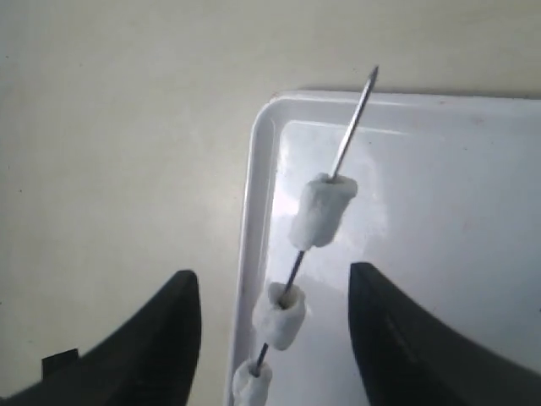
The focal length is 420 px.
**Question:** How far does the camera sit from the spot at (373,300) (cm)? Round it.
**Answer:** 10 centimetres

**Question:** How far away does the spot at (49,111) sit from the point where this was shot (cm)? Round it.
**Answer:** 52 centimetres

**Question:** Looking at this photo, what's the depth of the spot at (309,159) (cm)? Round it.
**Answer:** 25 centimetres

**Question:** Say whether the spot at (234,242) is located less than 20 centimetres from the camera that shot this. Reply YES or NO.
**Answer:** NO

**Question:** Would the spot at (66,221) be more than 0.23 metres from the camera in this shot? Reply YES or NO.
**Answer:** YES

